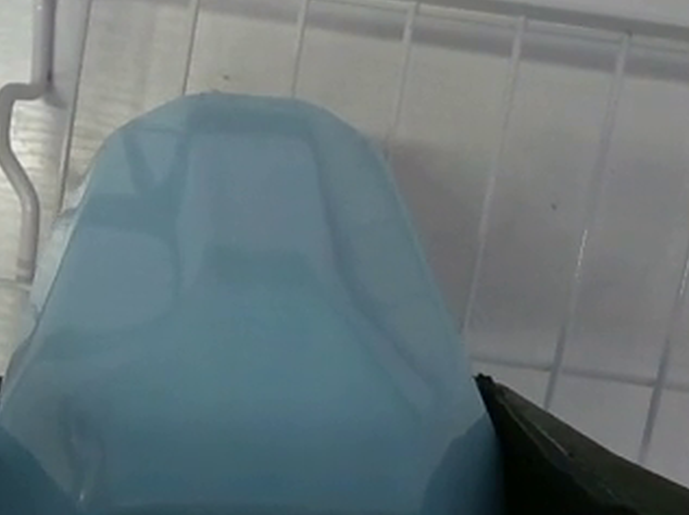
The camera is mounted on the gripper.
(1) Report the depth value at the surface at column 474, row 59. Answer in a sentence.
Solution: From the viewpoint of this photo, the surface at column 474, row 59 is 25.2 cm away.
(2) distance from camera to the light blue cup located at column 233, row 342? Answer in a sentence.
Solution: The light blue cup located at column 233, row 342 has a depth from the camera of 10.6 cm.
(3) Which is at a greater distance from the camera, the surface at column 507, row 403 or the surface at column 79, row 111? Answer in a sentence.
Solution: Out of the surface at column 507, row 403 and the surface at column 79, row 111, the one further from the camera is the surface at column 79, row 111.
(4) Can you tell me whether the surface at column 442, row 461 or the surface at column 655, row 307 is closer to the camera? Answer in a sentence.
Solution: In the depth comparison of the surface at column 442, row 461 and the surface at column 655, row 307, the closer one is the surface at column 442, row 461.
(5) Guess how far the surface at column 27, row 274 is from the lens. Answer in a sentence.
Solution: From the lens, the surface at column 27, row 274 is about 24.9 cm away.
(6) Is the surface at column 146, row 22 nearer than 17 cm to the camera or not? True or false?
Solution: false
